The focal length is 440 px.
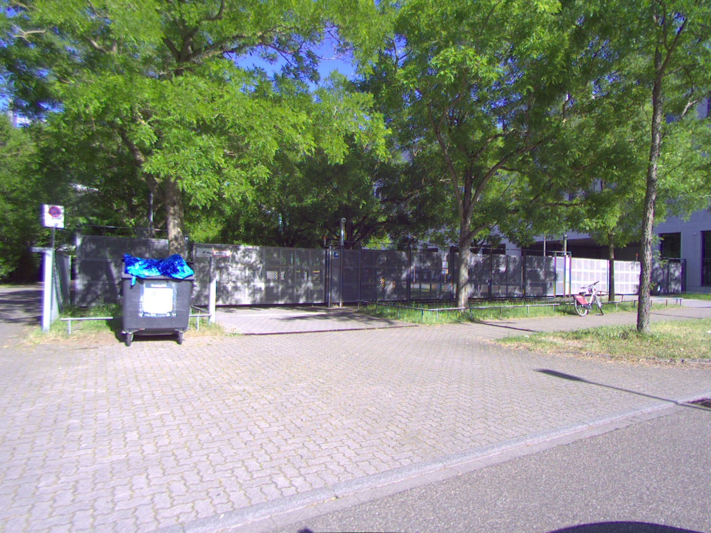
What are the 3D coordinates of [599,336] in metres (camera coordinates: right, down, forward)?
(5.23, 1.44, 9.32)

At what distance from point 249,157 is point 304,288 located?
10.1 m

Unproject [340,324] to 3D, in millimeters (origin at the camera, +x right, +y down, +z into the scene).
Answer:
(-381, 1406, 11016)

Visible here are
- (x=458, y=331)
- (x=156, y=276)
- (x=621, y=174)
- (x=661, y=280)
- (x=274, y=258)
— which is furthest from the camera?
(x=661, y=280)

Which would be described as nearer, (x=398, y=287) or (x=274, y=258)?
(x=274, y=258)

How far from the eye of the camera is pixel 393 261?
742 inches

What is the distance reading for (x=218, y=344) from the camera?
8003mm

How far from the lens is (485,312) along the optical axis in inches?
530

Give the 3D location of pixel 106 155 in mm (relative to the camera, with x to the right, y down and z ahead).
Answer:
(-9607, -4113, 17072)

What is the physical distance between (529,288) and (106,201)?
20.6 m

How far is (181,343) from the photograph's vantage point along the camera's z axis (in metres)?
8.02

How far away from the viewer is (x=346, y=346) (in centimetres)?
834

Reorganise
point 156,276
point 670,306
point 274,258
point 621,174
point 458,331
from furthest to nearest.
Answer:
point 670,306
point 274,258
point 621,174
point 458,331
point 156,276

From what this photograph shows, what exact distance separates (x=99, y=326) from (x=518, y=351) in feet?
26.3

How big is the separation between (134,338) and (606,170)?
12362 millimetres

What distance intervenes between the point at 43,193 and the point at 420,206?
604 inches

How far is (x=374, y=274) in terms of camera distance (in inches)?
720

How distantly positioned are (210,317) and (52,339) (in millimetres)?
3895

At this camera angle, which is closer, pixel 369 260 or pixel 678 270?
pixel 369 260

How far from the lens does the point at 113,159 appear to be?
17.0m

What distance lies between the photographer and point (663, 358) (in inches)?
300

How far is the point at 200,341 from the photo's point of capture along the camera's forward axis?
8.29 metres

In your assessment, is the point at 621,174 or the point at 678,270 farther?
the point at 678,270
